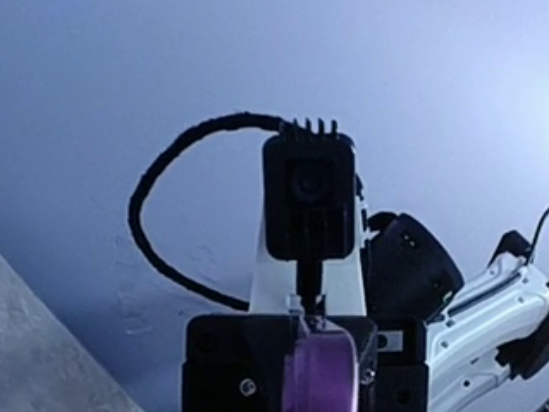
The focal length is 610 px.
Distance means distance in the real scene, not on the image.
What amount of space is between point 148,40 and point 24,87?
0.18 m

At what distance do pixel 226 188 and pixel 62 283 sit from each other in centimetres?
25.1

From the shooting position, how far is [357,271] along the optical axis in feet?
0.84

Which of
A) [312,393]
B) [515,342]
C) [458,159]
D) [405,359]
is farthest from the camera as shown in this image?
[458,159]

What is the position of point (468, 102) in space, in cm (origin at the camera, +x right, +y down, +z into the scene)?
(24.9, -12.6, 74.0)

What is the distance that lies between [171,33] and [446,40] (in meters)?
0.35

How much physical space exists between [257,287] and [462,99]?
22.27 inches

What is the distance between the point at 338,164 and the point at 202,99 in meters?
0.55

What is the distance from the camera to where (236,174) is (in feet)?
2.47

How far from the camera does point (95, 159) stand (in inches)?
29.75

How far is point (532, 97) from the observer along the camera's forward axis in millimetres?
737

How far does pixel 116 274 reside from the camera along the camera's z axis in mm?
763

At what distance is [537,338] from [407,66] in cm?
37.5

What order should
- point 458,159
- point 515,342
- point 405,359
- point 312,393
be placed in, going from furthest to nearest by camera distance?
point 458,159, point 515,342, point 405,359, point 312,393

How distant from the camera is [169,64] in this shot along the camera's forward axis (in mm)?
747

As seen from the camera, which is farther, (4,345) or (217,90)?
(217,90)

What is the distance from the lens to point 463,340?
1.496 feet

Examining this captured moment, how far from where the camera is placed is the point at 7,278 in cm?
64.9

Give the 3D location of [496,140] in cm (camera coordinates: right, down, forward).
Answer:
(28.5, -7.9, 74.2)

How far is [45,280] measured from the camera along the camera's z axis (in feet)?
2.51

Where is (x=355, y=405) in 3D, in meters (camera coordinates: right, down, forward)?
(0.012, 0.029, 0.085)

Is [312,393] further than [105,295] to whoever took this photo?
No

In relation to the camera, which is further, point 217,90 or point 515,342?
point 217,90
